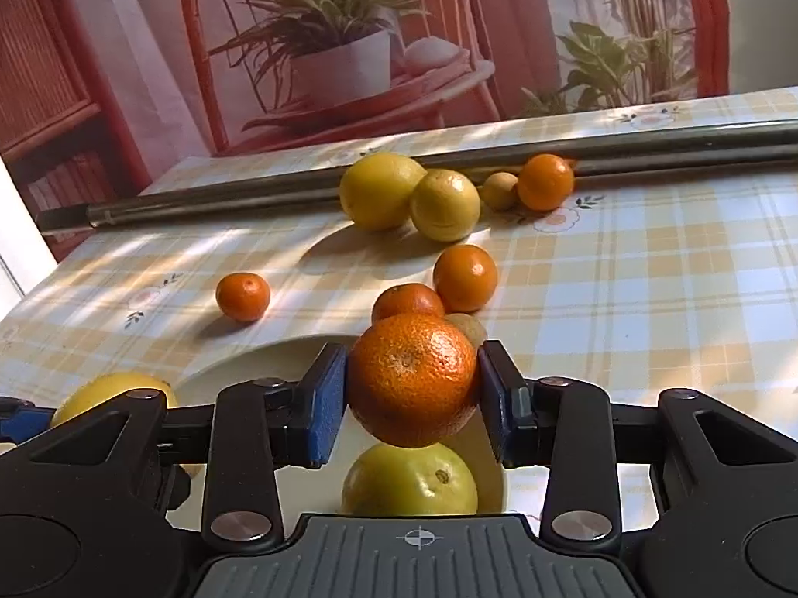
check: width of the lemon located at (376, 187) < 3 centimetres? True or false?
false
What's the camera's distance to the lemon located at (376, 187)?
38.3 centimetres
Need depth of the pale round plate from the camera.
22.5 centimetres
